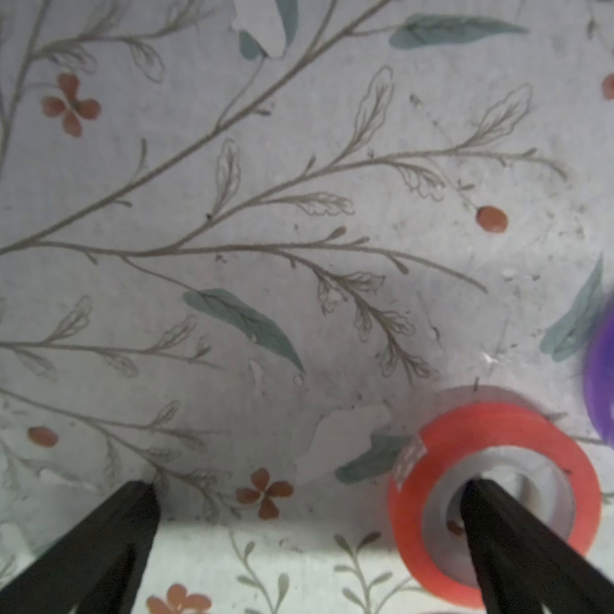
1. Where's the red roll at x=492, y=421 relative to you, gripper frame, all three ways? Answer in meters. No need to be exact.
right by 0.04 / up by 0.02 / forward by 0.00
